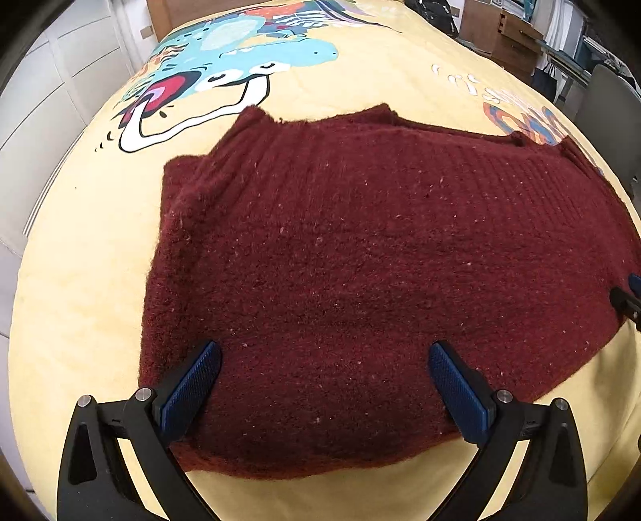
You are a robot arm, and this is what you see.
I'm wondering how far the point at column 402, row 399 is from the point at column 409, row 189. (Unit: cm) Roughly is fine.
approx. 11 cm
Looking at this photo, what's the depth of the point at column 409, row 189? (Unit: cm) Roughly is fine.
approx. 13 cm
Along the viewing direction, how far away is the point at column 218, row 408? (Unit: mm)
approx. 87 mm
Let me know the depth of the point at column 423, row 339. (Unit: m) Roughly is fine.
approx. 0.10 m
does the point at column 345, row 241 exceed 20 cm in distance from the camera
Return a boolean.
false
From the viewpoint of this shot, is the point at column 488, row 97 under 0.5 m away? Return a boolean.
true
